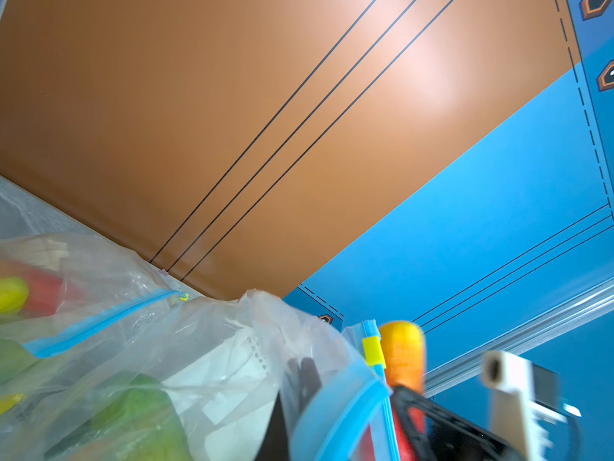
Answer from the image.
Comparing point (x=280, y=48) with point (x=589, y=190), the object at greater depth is point (x=589, y=190).
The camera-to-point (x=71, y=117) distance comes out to 15 inches.
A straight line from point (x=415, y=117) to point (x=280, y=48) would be 9 inches long.
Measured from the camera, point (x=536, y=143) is 18 inches away.
